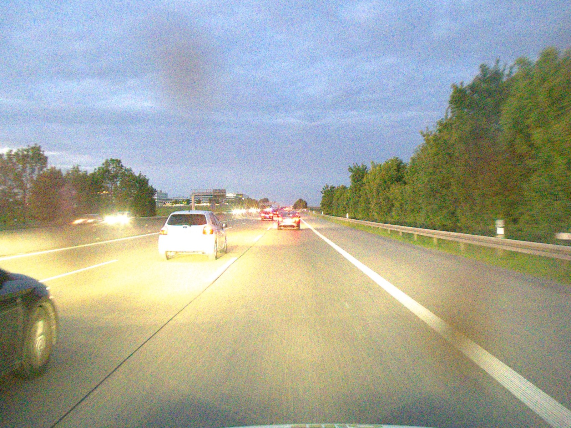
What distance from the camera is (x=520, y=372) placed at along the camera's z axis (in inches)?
217

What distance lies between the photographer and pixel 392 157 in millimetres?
57546

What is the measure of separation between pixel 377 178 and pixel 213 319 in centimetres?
4906

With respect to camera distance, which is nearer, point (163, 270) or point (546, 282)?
point (546, 282)

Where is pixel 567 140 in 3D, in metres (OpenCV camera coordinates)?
(9.98, -2.48, 20.00)

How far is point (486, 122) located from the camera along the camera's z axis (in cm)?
3090

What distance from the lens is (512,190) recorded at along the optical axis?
2569 cm

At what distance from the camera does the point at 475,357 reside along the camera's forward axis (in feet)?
20.1

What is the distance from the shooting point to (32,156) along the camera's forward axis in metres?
71.5

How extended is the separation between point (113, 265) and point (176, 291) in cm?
630

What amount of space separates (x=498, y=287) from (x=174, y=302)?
6.54m

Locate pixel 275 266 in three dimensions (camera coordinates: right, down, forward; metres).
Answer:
(-0.27, 1.41, 16.30)

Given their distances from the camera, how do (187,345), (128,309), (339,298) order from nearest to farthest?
(187,345), (128,309), (339,298)

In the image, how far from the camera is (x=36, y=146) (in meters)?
73.0

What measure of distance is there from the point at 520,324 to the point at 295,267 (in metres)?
8.88

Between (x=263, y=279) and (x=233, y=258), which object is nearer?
(x=263, y=279)

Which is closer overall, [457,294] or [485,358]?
[485,358]

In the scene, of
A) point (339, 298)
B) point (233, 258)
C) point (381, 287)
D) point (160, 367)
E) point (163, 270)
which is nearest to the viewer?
point (160, 367)

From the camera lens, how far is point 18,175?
68837 millimetres

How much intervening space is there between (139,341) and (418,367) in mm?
3276

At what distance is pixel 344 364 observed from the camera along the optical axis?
5.92 m

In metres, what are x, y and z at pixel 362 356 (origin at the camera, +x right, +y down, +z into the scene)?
(0.84, 1.47, 6.23)

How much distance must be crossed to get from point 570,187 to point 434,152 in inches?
558
